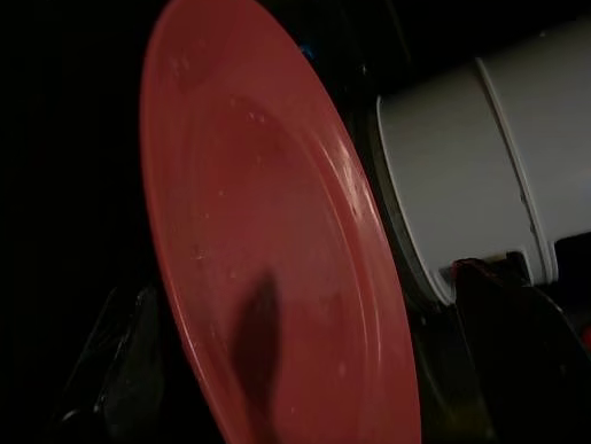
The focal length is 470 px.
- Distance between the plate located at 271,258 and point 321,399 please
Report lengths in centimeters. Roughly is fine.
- 5 cm
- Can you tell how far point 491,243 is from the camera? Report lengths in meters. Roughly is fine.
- 0.38 m
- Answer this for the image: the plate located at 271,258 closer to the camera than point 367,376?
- Yes
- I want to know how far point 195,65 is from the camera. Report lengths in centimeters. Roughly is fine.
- 14 cm
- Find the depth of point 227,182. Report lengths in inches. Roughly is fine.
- 7 in
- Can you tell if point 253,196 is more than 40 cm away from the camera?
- No
